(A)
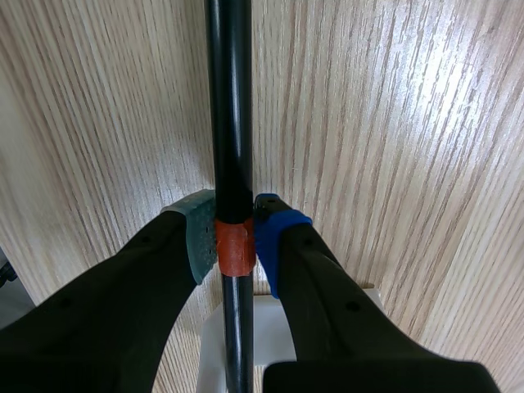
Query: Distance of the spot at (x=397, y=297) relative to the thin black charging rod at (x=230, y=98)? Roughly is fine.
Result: about 13 cm
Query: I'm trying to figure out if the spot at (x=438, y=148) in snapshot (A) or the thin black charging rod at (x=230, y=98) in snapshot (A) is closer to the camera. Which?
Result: the thin black charging rod at (x=230, y=98) in snapshot (A)
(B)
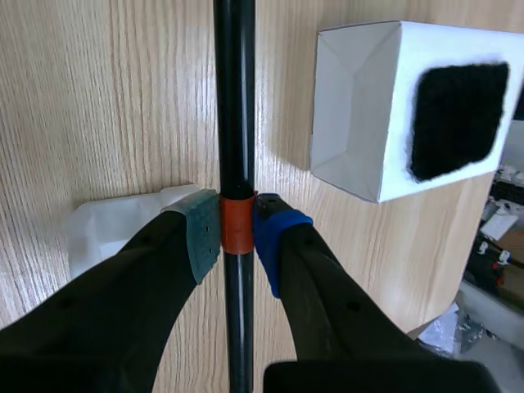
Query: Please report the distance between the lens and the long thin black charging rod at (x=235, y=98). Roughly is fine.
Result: about 9 cm
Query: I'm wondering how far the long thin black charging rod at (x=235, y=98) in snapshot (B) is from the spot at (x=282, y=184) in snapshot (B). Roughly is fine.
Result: about 18 cm
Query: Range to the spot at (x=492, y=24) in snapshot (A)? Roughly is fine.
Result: about 10 cm
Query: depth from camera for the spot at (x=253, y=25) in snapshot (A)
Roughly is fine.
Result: about 9 cm
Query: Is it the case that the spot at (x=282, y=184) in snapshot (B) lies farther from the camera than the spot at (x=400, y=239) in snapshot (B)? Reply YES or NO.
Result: NO
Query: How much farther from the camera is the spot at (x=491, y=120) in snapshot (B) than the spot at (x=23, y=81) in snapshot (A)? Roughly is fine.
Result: 15 cm
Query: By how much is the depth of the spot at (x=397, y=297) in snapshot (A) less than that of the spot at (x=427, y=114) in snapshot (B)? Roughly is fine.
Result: 5 cm
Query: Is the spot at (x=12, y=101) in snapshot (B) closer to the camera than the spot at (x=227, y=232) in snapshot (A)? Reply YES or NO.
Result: NO
